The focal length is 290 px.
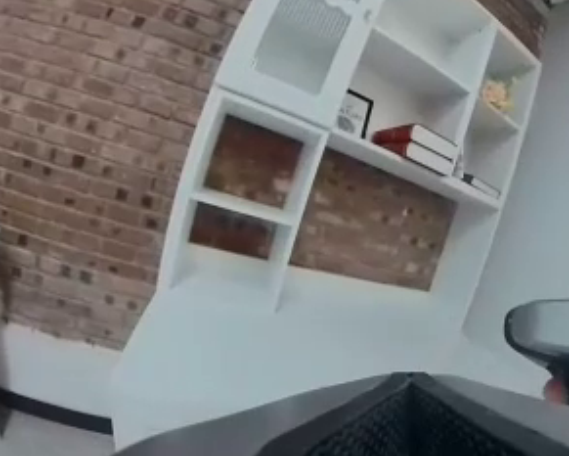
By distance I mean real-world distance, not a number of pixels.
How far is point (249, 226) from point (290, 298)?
286 millimetres

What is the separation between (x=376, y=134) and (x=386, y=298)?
0.626m

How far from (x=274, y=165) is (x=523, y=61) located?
3.414 feet

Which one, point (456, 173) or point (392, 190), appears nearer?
point (456, 173)

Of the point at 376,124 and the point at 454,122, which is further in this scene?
the point at 376,124

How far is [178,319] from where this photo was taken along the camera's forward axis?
0.665 metres

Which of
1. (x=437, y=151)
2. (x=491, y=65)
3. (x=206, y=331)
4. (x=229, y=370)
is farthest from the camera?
(x=491, y=65)

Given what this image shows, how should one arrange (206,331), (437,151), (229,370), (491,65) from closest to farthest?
(229,370), (206,331), (437,151), (491,65)

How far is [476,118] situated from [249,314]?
1010 millimetres

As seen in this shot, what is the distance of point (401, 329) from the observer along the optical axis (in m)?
0.875

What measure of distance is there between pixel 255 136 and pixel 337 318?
63.7cm

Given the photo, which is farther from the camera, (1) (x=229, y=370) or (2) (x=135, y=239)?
(2) (x=135, y=239)

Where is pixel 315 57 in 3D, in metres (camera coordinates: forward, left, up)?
(0.682, -0.053, 0.419)

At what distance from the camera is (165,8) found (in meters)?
0.885

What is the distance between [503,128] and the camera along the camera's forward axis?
33.84 inches

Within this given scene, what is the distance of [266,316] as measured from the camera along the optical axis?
2.573 feet

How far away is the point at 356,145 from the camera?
2.627 feet

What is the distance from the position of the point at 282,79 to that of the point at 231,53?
0.131m

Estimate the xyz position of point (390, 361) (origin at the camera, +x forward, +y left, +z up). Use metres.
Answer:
(0.684, -0.247, -0.345)

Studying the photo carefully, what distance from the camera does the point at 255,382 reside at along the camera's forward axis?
525 millimetres

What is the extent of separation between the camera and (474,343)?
86.4 cm

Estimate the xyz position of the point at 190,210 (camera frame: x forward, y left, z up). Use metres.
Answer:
(0.825, 0.249, 0.045)

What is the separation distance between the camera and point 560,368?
0.094 m
